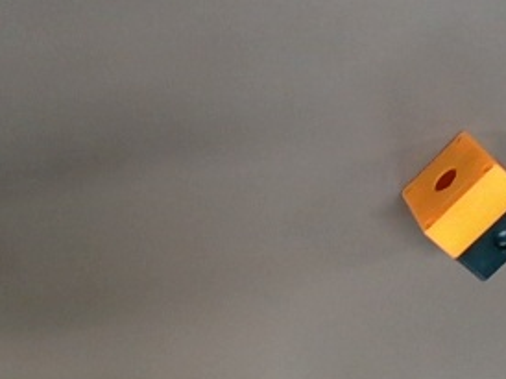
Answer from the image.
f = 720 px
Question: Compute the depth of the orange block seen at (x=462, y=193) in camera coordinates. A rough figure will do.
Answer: about 0.51 m

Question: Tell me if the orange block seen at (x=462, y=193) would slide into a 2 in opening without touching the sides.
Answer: no

